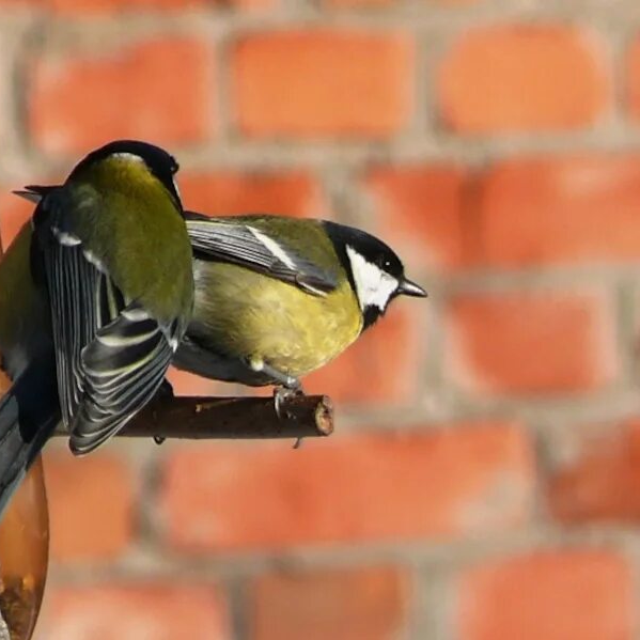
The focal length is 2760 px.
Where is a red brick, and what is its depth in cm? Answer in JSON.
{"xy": [348, 488], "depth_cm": 183.0}
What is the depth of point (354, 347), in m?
1.844
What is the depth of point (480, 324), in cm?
182.0
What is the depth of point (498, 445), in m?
1.823
